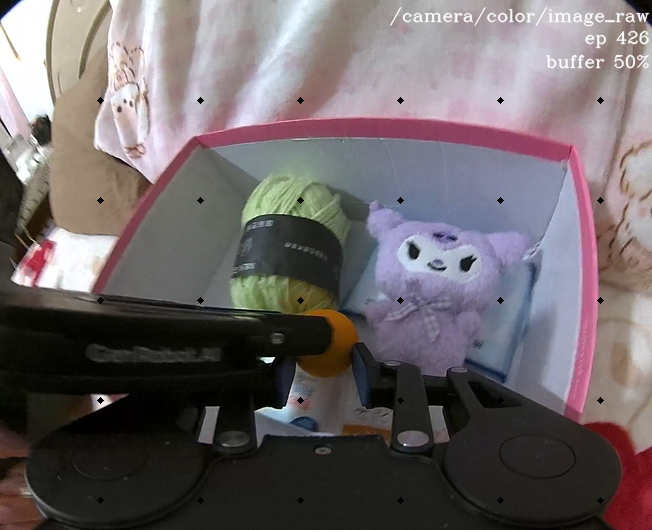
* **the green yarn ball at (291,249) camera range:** 0.177 m
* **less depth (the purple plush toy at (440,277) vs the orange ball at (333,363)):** the orange ball
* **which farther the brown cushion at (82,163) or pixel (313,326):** the brown cushion at (82,163)
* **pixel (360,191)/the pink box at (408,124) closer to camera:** the pink box at (408,124)
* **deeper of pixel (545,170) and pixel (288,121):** pixel (288,121)
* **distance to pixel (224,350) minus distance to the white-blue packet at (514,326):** -0.086 m
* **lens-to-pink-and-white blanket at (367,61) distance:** 0.152 m
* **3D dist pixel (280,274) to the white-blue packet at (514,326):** 0.148 m
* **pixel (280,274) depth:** 0.171 m
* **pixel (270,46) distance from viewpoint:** 0.161 m
